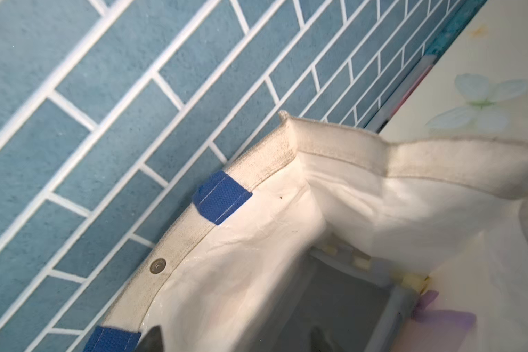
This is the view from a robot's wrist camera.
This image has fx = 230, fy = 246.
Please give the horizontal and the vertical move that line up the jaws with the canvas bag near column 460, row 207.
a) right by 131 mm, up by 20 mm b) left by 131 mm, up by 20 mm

a) right by 131 mm, up by 20 mm

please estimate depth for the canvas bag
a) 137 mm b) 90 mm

a) 137 mm

